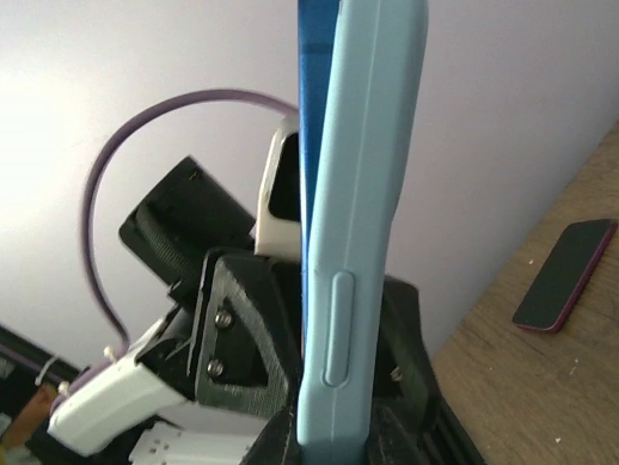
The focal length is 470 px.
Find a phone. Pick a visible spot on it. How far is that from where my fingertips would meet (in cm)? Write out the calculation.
Where the fingertips would meet: pixel (332, 434), depth: about 9.5 cm
Phone: pixel (544, 311), depth: about 50.8 cm
Forward = object depth - fingertip depth = 50.8 - 9.5 = 41.3 cm
Right of the fingertips: about 23.8 cm
Down from the fingertips: about 1.5 cm
Total distance = sqrt(forward^2 + right^2 + down^2) = sqrt(41.3^2 + 23.8^2 + 1.5^2) = 47.7 cm
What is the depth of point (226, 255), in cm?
21.1
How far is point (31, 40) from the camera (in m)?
0.59
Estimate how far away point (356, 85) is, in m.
0.06
